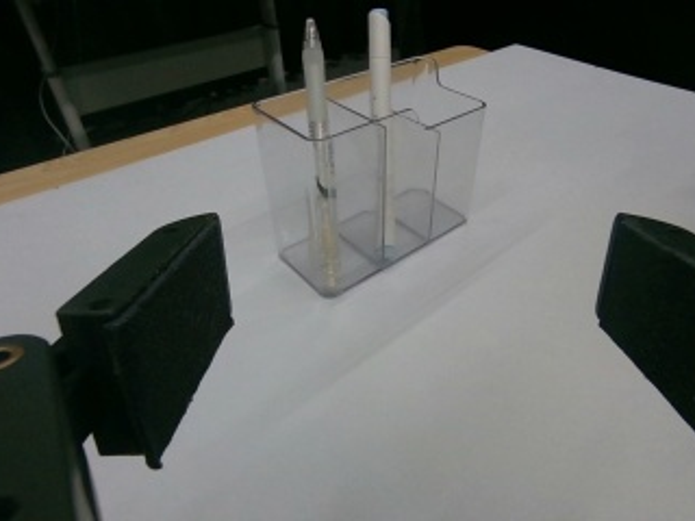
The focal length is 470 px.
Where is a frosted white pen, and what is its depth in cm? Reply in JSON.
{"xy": [381, 53], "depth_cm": 27.0}
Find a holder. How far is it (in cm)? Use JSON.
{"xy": [355, 222], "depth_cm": 25.9}
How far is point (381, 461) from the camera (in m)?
0.204
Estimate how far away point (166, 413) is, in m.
0.075
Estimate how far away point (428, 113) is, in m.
0.315
